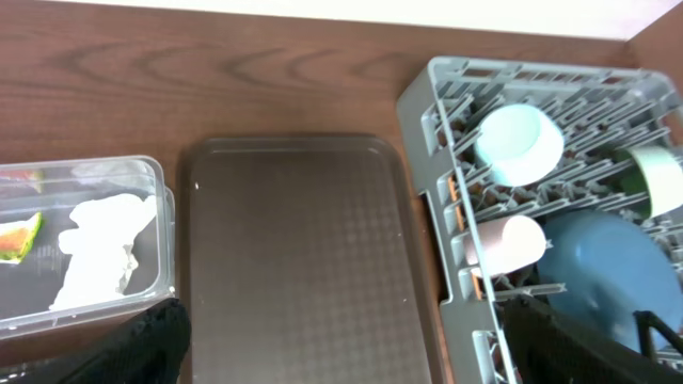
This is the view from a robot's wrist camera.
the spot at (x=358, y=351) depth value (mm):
413
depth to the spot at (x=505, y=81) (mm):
538
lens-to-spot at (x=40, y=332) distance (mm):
338
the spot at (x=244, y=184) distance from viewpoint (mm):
445
